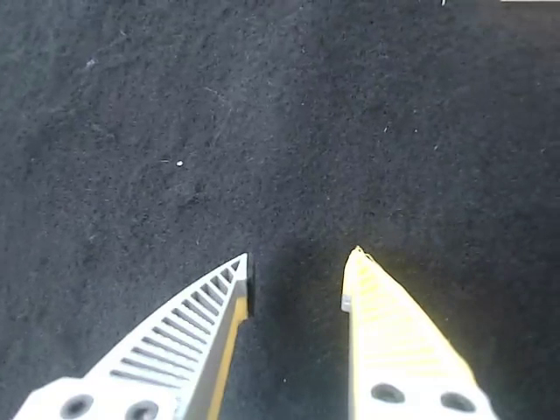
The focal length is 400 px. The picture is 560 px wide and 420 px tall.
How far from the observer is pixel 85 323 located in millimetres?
159

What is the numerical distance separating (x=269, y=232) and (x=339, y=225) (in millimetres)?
25

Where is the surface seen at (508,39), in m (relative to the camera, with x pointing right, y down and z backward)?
(0.082, -0.057, -0.136)

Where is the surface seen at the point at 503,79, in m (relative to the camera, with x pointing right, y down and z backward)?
(0.079, -0.043, -0.135)

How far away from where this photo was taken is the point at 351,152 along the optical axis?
0.470 feet

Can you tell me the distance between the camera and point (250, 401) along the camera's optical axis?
5.54 inches

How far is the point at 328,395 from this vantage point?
135 millimetres

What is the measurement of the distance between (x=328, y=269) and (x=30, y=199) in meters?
0.129

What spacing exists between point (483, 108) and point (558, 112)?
2.3 centimetres

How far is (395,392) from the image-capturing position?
0.249ft

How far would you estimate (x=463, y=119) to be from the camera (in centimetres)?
13.7

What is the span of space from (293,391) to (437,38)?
5.26 inches

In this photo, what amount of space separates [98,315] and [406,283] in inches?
4.62

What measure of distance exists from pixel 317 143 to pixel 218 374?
86mm

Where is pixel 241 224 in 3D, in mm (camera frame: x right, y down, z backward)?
(-11, 7, -149)

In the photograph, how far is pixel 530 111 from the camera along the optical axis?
0.132 metres

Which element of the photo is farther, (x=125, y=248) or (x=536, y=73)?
(x=125, y=248)

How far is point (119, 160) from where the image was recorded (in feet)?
0.538

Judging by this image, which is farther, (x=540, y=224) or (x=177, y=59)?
(x=177, y=59)

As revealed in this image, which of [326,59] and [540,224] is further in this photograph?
[326,59]

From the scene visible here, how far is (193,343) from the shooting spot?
0.094 m

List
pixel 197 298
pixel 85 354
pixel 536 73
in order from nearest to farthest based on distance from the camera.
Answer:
pixel 197 298 → pixel 536 73 → pixel 85 354

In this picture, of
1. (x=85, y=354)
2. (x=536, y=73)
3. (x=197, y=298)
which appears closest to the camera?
(x=197, y=298)
